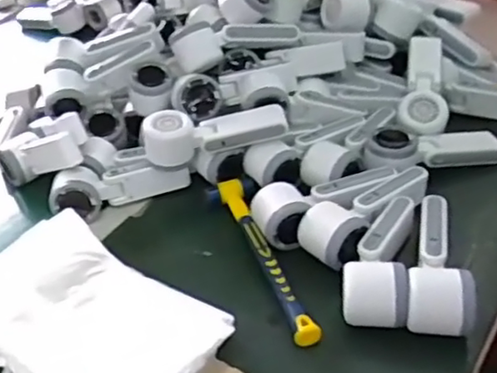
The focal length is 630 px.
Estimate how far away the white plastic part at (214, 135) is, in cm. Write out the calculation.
Endpoints: (141, 138), (288, 130)
Actual size ≈ 17.6 cm
Size in pixels = sqrt((288 - 141)^2 + (138 - 130)^2) = 147 px
Distance from the camera = focal length * actual size / size in pixels = 630 * 17.6 / 147 = 75.4 cm
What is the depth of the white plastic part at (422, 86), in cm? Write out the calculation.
Endpoints: (429, 36), (421, 135)
Actual size ≈ 12.4 cm
Size in pixels = sqrt((429 - 421)^2 + (135 - 36)^2) = 99 px
Distance from the camera = focal length * actual size / size in pixels = 630 * 12.4 / 99 = 78.9 cm
